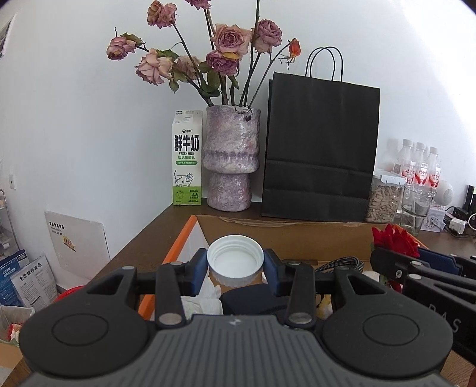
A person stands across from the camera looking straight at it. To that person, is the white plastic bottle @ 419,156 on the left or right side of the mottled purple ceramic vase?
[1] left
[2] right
1
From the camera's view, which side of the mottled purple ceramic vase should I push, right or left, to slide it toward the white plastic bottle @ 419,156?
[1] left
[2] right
1
